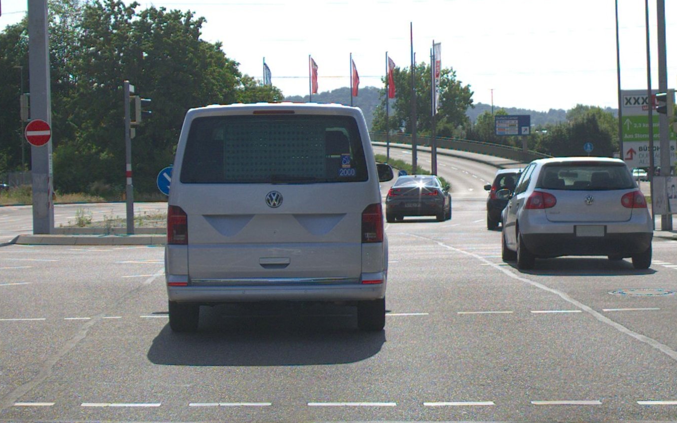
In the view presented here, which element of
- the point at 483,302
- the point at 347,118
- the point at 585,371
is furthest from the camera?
the point at 483,302

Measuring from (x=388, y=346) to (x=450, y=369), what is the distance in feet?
4.94

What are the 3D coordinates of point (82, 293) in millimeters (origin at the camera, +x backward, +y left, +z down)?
(-19645, 2910, 924)

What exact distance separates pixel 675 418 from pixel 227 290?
14.7 ft

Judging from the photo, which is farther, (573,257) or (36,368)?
(573,257)

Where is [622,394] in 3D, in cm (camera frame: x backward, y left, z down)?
(-1096, -181, 116)

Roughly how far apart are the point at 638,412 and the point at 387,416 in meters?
1.53

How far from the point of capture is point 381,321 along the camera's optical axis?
14069mm

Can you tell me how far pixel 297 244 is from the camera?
1349cm

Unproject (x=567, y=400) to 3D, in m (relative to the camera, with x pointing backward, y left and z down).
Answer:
(-10.67, -1.42, 1.16)

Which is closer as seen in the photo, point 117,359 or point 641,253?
point 117,359

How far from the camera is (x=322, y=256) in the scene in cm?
1351

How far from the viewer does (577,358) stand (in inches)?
506

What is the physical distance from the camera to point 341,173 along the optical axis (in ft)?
44.5

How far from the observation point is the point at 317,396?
36.1 ft

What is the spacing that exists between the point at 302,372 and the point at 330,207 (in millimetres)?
1757

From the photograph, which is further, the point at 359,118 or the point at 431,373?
the point at 359,118

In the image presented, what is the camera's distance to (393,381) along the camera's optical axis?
460 inches

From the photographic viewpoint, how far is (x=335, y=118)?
13604 mm

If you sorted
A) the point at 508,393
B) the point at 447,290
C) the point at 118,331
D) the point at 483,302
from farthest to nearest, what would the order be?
the point at 447,290 → the point at 483,302 → the point at 118,331 → the point at 508,393

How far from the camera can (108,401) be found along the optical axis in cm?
1073

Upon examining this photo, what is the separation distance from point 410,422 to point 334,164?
3981mm

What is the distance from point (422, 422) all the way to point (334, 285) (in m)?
3.60
